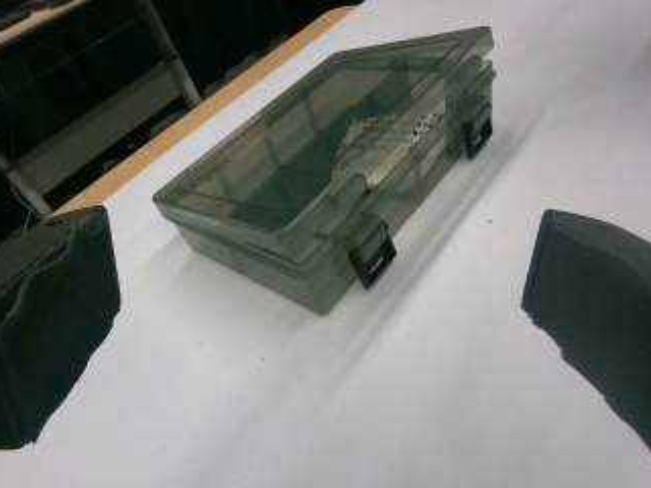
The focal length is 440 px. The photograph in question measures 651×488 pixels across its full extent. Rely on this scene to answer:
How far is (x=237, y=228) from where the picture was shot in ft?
0.713

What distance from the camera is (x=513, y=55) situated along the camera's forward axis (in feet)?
1.232

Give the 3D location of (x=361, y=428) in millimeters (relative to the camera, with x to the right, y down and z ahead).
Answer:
(14, 75, 182)

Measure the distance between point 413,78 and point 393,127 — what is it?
0.401 feet

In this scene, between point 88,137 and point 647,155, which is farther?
point 88,137

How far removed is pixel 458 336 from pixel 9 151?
6.128 feet

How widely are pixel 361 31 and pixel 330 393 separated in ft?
1.511

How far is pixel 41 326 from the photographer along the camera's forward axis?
0.068 metres

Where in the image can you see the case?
(336, 161)

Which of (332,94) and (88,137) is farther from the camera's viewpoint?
(88,137)

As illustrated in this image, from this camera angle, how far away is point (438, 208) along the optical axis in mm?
266

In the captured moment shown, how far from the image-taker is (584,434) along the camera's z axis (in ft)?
0.530

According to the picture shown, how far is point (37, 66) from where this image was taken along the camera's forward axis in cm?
155.9

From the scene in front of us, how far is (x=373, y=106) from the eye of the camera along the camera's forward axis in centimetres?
31.0

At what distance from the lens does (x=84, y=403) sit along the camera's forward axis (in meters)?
0.228

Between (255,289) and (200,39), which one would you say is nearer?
(255,289)

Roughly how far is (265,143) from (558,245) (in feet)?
0.878

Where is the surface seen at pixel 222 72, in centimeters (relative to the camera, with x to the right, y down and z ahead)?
(-58.4, -97.4, 245.6)
